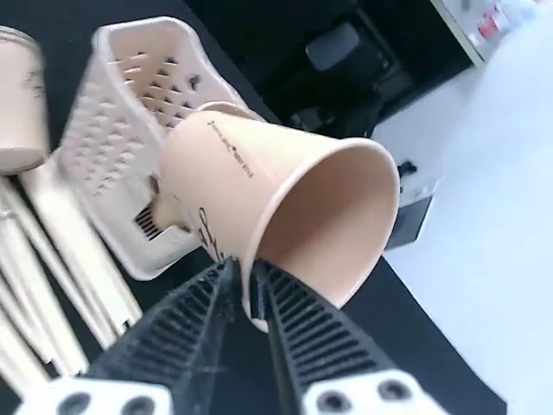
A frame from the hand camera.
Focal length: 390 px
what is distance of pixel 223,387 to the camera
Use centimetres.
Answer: 35.9
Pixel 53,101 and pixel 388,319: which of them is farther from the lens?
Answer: pixel 388,319
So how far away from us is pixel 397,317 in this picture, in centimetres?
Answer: 53.4
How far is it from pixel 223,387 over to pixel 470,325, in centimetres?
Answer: 79.1
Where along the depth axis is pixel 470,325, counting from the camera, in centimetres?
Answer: 94.2
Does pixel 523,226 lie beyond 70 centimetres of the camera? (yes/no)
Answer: yes
